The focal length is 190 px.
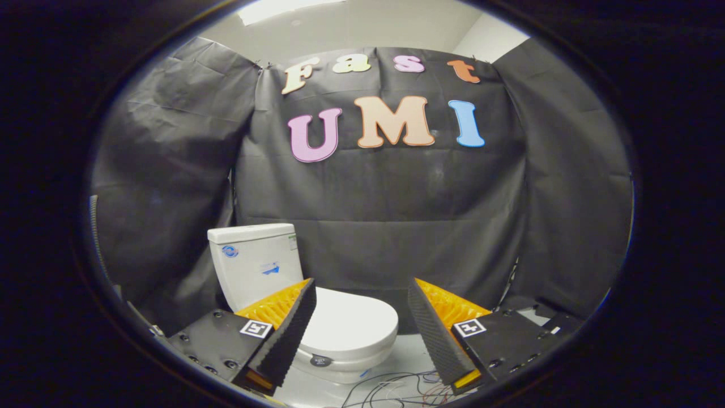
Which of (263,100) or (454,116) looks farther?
(263,100)

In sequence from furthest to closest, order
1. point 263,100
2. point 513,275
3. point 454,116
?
point 263,100 > point 513,275 > point 454,116

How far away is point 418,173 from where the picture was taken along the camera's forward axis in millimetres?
726

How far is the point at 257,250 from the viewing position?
19.67 inches

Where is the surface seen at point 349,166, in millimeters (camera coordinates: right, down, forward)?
(-79, -221, 781)

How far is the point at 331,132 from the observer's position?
2.544ft

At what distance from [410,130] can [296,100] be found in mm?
656

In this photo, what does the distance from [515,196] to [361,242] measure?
77.9 centimetres

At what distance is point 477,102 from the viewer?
63.1 cm

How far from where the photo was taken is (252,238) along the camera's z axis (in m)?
0.489

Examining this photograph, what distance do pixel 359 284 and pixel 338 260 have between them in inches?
6.59

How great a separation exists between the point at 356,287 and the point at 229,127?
113.6 centimetres

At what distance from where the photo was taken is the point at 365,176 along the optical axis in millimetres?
771

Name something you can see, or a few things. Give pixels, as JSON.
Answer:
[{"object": "small dark round sticker", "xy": [320, 360]}]

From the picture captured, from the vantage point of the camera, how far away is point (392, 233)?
0.781 m

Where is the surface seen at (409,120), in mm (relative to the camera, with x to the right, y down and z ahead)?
(177, -440, 688)

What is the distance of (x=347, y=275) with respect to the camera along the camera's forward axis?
819 millimetres

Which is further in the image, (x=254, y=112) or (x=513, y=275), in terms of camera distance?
(x=254, y=112)
